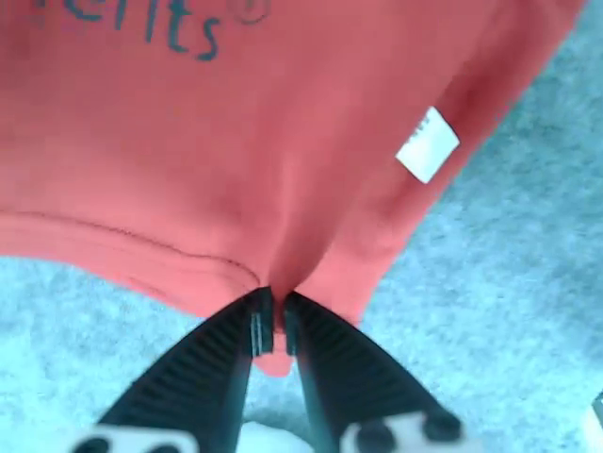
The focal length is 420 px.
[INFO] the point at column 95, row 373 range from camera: 18 cm
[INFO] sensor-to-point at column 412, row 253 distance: 17 cm
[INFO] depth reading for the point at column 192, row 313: 17 cm
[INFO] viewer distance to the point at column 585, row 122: 16 cm
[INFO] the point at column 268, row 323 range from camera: 12 cm
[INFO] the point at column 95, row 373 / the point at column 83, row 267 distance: 5 cm
